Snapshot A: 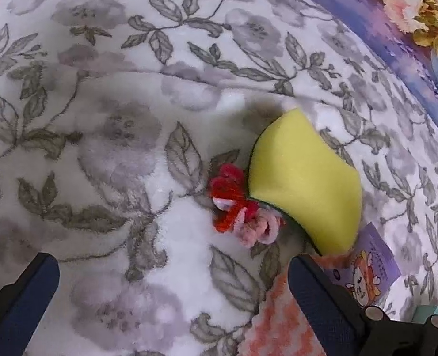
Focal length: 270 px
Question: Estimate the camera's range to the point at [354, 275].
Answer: 170 mm

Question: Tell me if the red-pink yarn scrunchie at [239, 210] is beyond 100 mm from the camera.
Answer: yes

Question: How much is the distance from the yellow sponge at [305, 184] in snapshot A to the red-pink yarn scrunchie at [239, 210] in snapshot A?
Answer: 45 mm

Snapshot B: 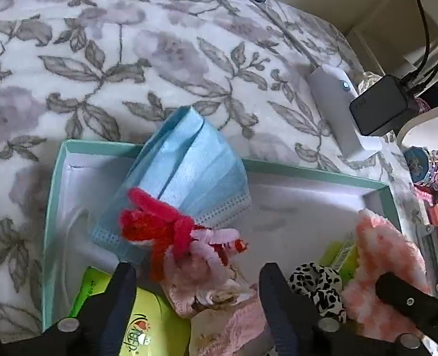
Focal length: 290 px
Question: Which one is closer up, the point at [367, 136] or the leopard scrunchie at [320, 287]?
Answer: the leopard scrunchie at [320, 287]

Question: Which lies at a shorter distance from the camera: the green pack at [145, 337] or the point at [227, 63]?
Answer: the green pack at [145, 337]

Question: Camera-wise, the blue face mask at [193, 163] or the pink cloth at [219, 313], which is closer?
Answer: the pink cloth

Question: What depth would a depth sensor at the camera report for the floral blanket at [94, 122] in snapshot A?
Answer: 173 mm

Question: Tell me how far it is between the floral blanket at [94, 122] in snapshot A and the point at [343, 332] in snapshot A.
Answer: 186 mm

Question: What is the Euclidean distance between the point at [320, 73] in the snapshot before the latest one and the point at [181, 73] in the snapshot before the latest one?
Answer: 155 mm

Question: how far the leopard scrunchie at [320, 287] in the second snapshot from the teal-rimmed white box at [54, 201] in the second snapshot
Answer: 167 mm

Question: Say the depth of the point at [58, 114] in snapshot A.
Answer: 166 mm

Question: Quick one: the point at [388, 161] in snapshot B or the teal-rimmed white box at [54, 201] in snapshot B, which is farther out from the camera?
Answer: the point at [388, 161] in snapshot B

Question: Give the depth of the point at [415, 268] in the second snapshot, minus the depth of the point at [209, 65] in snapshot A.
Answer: -65 mm

